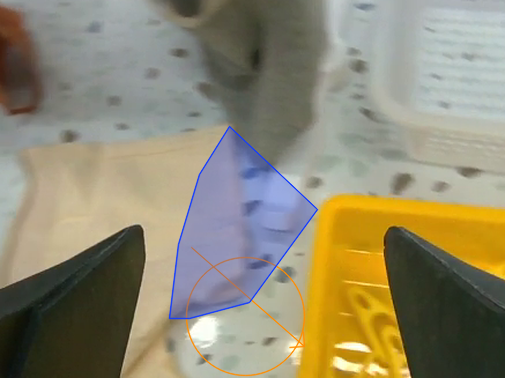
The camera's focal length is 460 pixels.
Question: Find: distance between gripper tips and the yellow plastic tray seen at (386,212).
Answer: 0.185 metres

